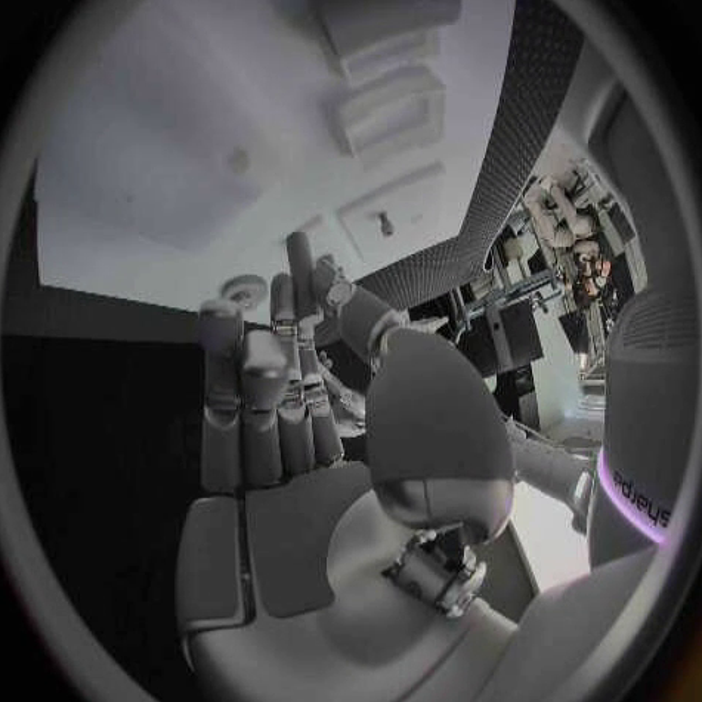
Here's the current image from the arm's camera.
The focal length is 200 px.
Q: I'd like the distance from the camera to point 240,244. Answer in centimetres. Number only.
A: 16.6
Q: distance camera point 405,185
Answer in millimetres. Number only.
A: 158
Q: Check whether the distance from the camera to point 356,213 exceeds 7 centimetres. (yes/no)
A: yes
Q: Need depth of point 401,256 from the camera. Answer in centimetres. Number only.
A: 30.8
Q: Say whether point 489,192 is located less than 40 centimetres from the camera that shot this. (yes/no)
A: yes
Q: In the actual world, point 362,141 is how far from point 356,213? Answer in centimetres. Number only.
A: 6.5
